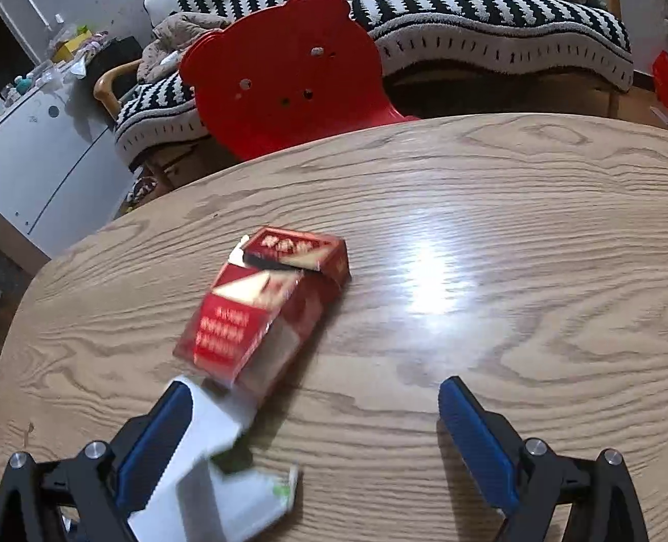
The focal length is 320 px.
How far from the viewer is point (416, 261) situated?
0.543ft

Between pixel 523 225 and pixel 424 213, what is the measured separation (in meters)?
0.061

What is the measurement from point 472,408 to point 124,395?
0.708ft

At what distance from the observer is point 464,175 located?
192 millimetres

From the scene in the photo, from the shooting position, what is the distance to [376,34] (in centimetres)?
55.2

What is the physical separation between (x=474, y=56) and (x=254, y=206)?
676 mm

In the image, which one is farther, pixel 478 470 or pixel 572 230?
pixel 572 230

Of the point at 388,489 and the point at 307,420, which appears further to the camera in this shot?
the point at 307,420

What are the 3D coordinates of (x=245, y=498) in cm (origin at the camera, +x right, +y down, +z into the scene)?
(-3.4, 8.9, 9.5)

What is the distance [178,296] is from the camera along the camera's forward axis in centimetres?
20.8

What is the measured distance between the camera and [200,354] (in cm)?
13.6

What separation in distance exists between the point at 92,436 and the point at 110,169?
4.994 feet

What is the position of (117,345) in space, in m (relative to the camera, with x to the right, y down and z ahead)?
(-0.172, 0.056, 0.202)

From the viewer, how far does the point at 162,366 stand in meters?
0.176

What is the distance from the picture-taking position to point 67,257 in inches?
13.68

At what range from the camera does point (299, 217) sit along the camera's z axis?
0.698ft

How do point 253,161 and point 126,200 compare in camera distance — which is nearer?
point 253,161
